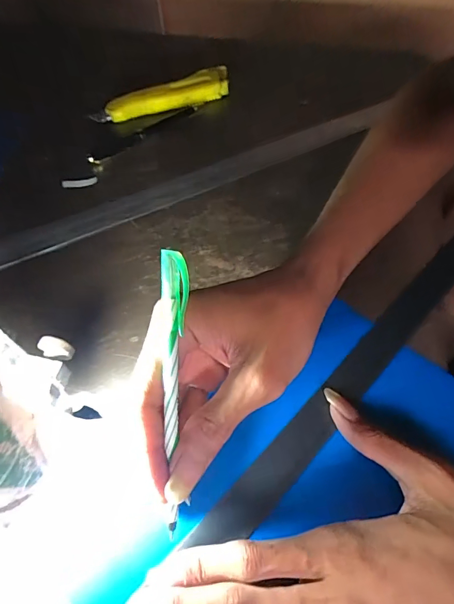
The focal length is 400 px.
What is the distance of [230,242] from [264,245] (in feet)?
0.090

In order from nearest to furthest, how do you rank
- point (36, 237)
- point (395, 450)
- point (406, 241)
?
point (395, 450)
point (406, 241)
point (36, 237)

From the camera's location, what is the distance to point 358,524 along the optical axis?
0.188 metres

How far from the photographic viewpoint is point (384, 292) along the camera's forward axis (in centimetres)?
28.6

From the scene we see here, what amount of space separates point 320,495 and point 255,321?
103 millimetres

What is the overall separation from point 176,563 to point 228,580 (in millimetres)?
29

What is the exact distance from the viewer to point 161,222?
0.337 m

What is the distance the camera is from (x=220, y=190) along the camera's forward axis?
35.6cm

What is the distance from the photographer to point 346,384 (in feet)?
0.815

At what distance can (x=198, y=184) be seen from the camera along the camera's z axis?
0.361m

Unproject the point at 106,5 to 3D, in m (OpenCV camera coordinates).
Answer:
(-0.227, -0.558, 0.746)

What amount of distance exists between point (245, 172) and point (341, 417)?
0.786 ft

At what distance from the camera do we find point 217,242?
32.2 cm

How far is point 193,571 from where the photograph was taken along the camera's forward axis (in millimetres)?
193

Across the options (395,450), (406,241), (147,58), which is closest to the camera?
(395,450)

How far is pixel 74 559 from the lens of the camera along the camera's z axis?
0.213 m

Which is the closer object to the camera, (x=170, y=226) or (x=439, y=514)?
(x=439, y=514)

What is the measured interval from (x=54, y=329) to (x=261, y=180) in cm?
21.7

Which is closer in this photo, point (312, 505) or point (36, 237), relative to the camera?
point (312, 505)

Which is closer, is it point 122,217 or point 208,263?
point 208,263

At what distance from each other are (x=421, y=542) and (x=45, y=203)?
1.206 ft

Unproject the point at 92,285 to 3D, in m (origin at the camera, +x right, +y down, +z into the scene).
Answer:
(-0.106, -0.013, 0.311)

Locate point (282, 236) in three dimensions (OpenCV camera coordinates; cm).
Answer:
(4.5, -5.3, 32.1)
